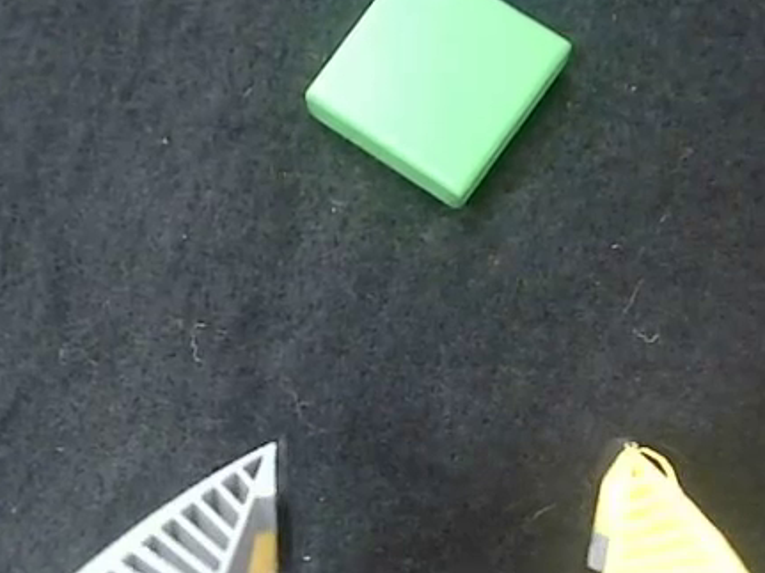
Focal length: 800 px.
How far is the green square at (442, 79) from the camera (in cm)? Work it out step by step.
Real size ≈ 3.6 cm
Opposite edges: (359, 20), (515, 132)
Size in pixels = √((515 − 359)² + (132 − 20)²) = 192 px
Depth = focal length × real size / size in pixels = 800 × 3.6 / 192 = 15.0 cm
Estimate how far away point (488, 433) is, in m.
0.14
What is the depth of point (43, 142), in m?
0.16
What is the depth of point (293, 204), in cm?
15.5
